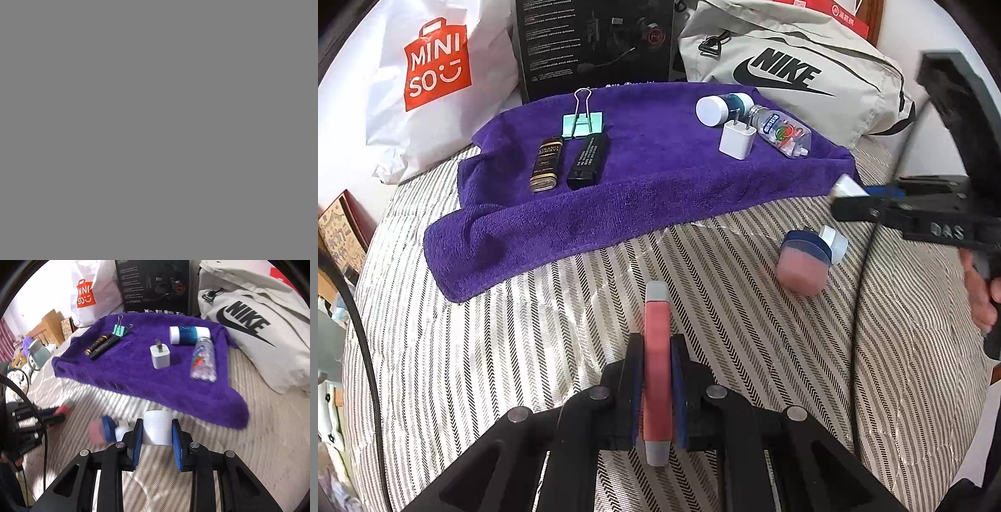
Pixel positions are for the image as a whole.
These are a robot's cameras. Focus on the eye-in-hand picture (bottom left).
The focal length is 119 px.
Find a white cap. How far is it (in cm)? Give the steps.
Pixel: (157, 427)
Endpoints: (142, 427), (172, 427)
Apparent size = 172 - 142 = 30 px
Actual size ≈ 2.6 cm
Depth = focal length · actual size / apparent size = 119 · 2.6 / 30 = 10.3 cm
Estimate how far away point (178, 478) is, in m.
0.109
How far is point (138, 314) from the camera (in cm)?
26.1
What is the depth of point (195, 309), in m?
0.280
